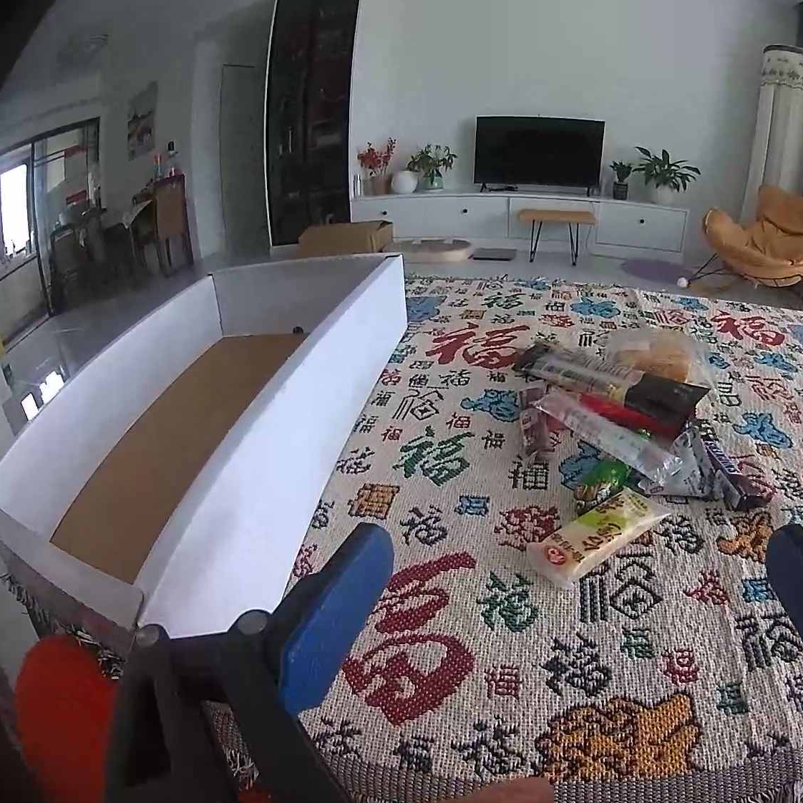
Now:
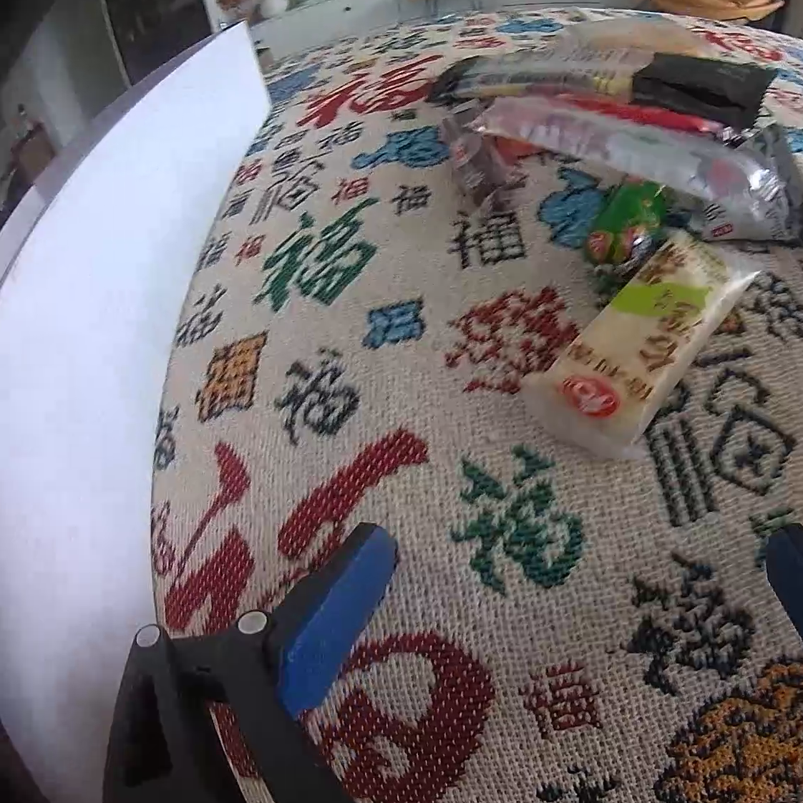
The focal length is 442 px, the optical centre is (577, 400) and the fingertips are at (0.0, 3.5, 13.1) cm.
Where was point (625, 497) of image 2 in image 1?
[562, 604]
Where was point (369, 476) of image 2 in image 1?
[444, 567]
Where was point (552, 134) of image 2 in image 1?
[574, 422]
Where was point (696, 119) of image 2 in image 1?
[656, 422]
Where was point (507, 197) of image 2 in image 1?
[544, 455]
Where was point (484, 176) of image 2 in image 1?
[534, 440]
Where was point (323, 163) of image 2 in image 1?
[442, 395]
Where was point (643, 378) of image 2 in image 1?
[581, 552]
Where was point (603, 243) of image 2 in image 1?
[582, 490]
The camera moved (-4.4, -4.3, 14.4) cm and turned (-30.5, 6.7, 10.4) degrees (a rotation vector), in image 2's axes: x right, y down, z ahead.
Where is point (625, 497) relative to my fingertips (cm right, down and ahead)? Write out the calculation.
Same point in image 1: (562, 604)
Lens distortion: too large to triangulate
Depth ~ 12.5 cm
Right of the camera = (x - centre x) * depth / focal length = (625 - 577) * 12.5 / 442 = 1.4 cm
Down from the camera = (y - centre y) * depth / focal length = (497 - 400) * 12.5 / 442 = 2.7 cm
Offset = (right, down, depth) - fingertips = (1.4, 2.7, 12.5) - (0.0, 3.5, 13.1) = (1.4, -0.8, -0.6) cm
Is that point where the fingertips would close? yes
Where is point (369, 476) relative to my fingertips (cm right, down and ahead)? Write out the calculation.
Same point in image 1: (444, 567)
Lens distortion: too large to triangulate
Depth ~ 12.2 cm
Right of the camera ~ -6.3 cm
Down from the camera ~ 2.3 cm
Offset = (right, down, depth) - fingertips = (-6.3, 2.3, 12.2) - (0.0, 3.5, 13.1) = (-6.3, -1.2, -0.9) cm
Is that point where the fingertips would close? no
